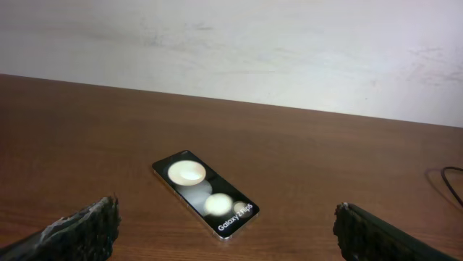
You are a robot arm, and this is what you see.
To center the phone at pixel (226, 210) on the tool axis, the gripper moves 0.8 centimetres left and 15.5 centimetres down.
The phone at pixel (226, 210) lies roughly 22.1 centimetres from the fingertips.
